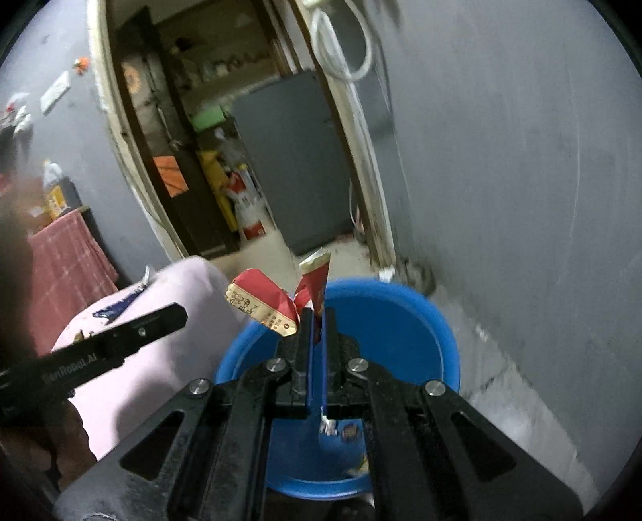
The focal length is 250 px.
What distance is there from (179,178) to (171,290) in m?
1.32

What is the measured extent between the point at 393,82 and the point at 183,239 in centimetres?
85.6

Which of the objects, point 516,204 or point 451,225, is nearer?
point 516,204

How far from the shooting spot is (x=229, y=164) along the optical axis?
61.34 inches

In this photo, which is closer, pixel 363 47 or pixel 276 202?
pixel 363 47

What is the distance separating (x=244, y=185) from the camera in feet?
5.07

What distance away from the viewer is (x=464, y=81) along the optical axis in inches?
12.61

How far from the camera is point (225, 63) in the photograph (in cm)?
139.3

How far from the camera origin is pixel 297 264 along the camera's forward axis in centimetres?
124.3

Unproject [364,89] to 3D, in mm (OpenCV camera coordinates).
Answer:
(147, -501, 615)

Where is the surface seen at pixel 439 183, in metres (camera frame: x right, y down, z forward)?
(0.331, -0.191, 0.587)

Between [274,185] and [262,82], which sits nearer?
[274,185]

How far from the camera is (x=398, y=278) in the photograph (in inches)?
34.67

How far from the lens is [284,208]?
3.685 ft

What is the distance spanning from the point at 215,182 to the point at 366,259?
1.11 m

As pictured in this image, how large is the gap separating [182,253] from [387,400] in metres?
0.85

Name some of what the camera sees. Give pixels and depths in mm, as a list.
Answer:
- grey cabinet (297, 161): 1038 mm
- plastic bag (249, 209): 1595 mm
- blue basin (400, 312): 275 mm
- pink-covered table (160, 360): 188 mm
- crumpled red wrapper (273, 298): 122 mm

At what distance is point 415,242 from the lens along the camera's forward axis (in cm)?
87.1
